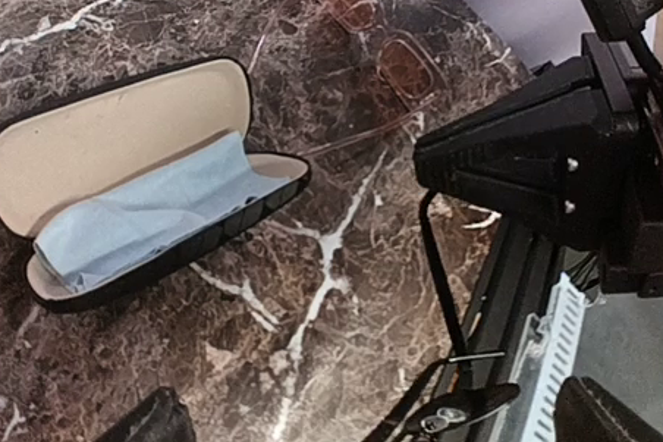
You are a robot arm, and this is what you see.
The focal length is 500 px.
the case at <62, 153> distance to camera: 21.0 cm.
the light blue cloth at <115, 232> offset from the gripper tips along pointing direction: 11.0 cm.
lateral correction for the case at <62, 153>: Left.
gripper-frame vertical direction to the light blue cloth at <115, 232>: Down.
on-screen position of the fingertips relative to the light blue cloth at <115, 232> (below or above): Below.
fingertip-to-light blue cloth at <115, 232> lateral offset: 11.6 cm left.
